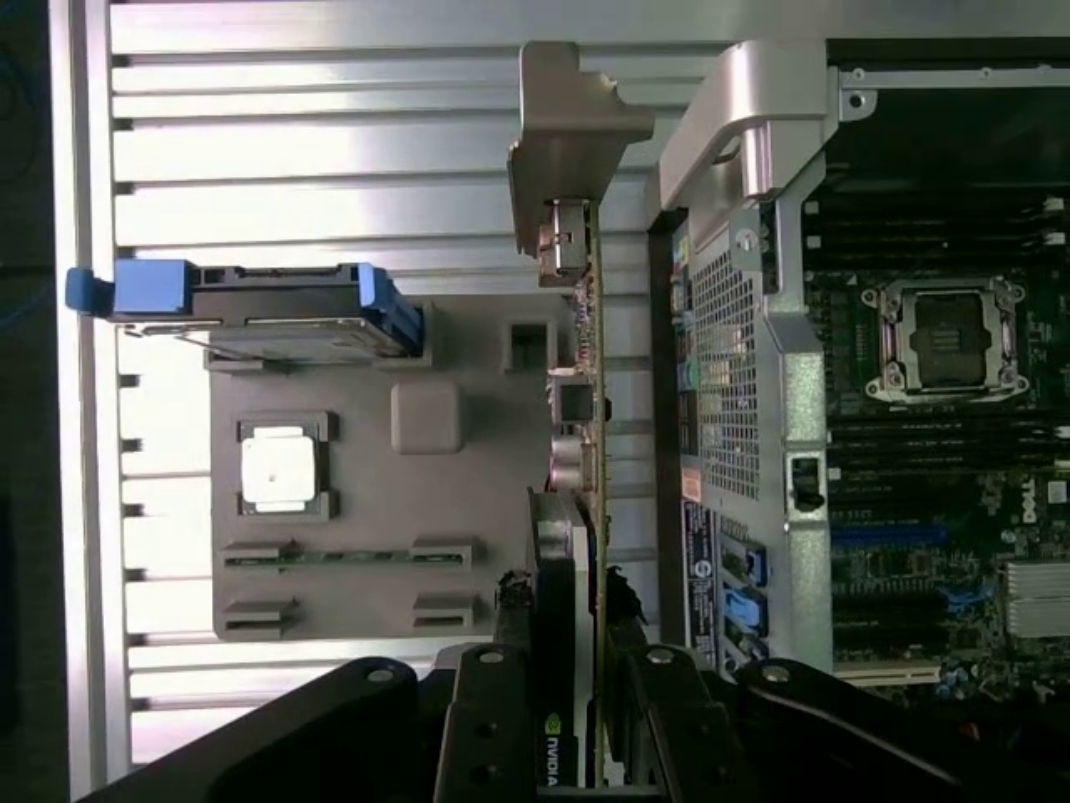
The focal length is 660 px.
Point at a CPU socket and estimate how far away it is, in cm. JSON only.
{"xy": [948, 343], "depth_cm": 39.7}
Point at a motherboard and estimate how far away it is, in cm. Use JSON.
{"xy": [938, 291], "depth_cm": 39.8}
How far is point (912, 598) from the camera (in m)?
0.40
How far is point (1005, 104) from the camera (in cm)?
26.8
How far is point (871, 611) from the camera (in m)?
0.40
